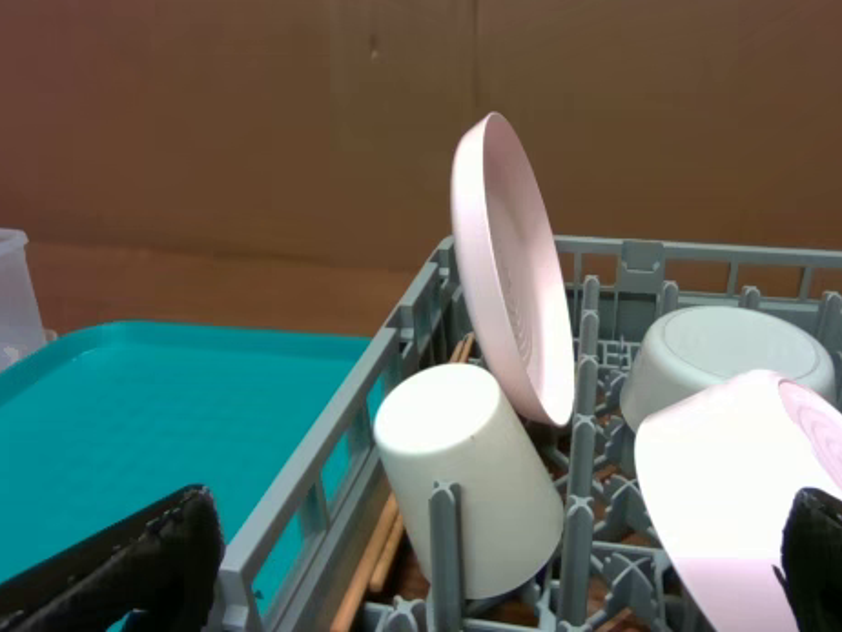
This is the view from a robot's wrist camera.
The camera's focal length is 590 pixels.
> Shift the hand to face the thin wooden stick at (352, 598): how much over and up or down?
2.5 inches left and 5.9 inches down, then it's aligned.
> How far away from the viewer does the thin wooden stick at (352, 598) sit?
Depth: 9.9 inches.
